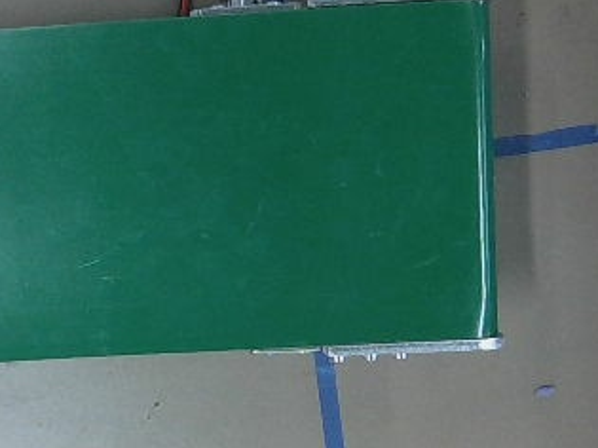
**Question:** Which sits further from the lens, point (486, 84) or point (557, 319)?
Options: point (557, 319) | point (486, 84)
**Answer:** point (557, 319)

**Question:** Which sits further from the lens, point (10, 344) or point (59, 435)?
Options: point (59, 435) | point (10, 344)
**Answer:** point (59, 435)

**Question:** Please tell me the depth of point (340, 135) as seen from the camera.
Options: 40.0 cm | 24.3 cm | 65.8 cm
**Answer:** 40.0 cm

